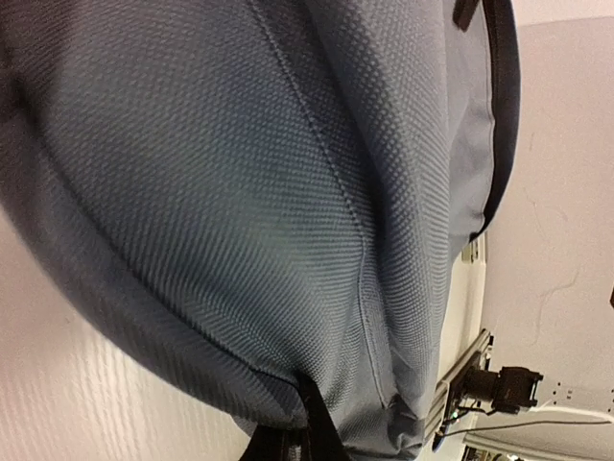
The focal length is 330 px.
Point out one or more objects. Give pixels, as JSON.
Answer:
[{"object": "blue weave", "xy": [270, 173]}]

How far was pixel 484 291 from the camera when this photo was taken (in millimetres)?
680

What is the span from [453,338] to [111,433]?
519 mm

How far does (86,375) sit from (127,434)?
4.1 cm

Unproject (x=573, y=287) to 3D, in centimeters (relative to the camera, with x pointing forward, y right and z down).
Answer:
(53.0, 60.0, 13.7)

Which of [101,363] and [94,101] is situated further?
[101,363]

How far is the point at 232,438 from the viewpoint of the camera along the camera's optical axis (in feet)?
0.574

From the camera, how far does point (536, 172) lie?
59.4 centimetres

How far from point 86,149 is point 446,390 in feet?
1.885

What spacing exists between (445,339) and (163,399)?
0.445 meters

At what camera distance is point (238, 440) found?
0.584 feet

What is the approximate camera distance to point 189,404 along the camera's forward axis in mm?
155

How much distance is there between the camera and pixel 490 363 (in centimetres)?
65.7

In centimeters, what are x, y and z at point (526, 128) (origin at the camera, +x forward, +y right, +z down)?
(60.6, 52.4, -22.2)

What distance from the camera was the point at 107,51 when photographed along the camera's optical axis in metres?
0.062

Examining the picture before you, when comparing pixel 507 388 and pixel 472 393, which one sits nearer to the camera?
pixel 507 388

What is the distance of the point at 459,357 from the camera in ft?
1.755

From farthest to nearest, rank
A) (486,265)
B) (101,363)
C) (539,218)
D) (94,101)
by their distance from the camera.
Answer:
(486,265) > (539,218) > (101,363) > (94,101)
